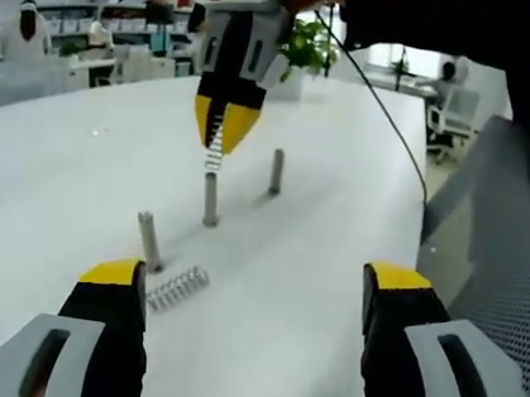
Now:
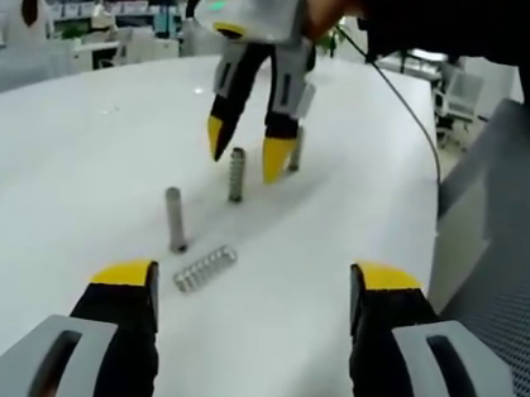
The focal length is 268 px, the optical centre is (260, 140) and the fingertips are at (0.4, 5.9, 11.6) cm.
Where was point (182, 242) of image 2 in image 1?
[157, 262]
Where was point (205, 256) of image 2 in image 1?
[178, 276]
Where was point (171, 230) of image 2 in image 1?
[146, 251]
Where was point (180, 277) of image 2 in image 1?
[153, 296]
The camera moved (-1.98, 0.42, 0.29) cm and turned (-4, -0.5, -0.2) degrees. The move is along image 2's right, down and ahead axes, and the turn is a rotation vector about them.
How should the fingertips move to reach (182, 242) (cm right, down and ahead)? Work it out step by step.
Same point in image 1: (157, 262)
Lens distortion: too large to triangulate
Depth by eye ≈ 19.8 cm
Right of the camera ≈ -6.2 cm
Down from the camera ≈ 8.2 cm
From the fingertips = (right, down, depth) − fingertips = (-6.2, 8.2, 19.8) − (0.4, 5.9, 11.6) = (-6.6, 2.3, 8.2) cm
Between the fingers? no
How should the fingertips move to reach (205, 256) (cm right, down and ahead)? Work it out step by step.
Same point in image 1: (178, 276)
Lens distortion: too large to triangulate
Depth by eye ≈ 19.2 cm
Right of the camera ≈ -4.3 cm
Down from the camera ≈ 9.0 cm
From the fingertips = (right, down, depth) − fingertips = (-4.3, 9.0, 19.2) − (0.4, 5.9, 11.6) = (-4.7, 3.1, 7.6) cm
Between the fingers? no
